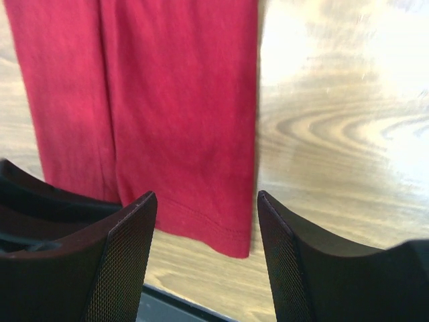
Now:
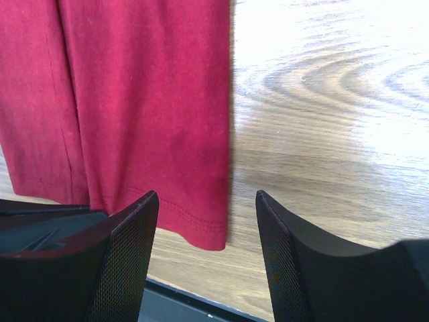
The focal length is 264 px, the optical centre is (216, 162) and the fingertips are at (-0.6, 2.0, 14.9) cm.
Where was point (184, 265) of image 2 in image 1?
[200, 282]
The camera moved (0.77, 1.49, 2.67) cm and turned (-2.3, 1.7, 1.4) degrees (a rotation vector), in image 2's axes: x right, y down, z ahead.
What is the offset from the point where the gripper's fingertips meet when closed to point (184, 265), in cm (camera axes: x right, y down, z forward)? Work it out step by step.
In image 1: (200, 282)
Lens distortion: small
Without the rotation = (200, 282) rotated by (2.3, -1.7, -1.4) degrees = (195, 270)
Shift in x = 195 − 184 = 11 px
Pixels from centre = 195 − 216 = -21 px
Depth = (focal length × move right − pixels from centre × move ahead) ÷ shift = (264 × 0.77 − (-21) × 2.67) ÷ 11 = (203.28 − (-56.07)) ÷ 11 = 259.35 ÷ 11 = 23.6 cm
Right of the camera = (x − centre x) × depth ÷ focal length = (184 − 216) × 23.6 ÷ 264 = -2.9 cm
Down from the camera = (y − centre y) × depth ÷ focal length = (265 − 162) × 23.6 ÷ 264 = 9.2 cm
Offset = (right, down, depth) − fingertips = (-2.9, 9.2, 23.6) − (-0.6, 2.0, 14.9) = (-2.3, 7.2, 8.7) cm
Would the fingertips close on that exact spot? no
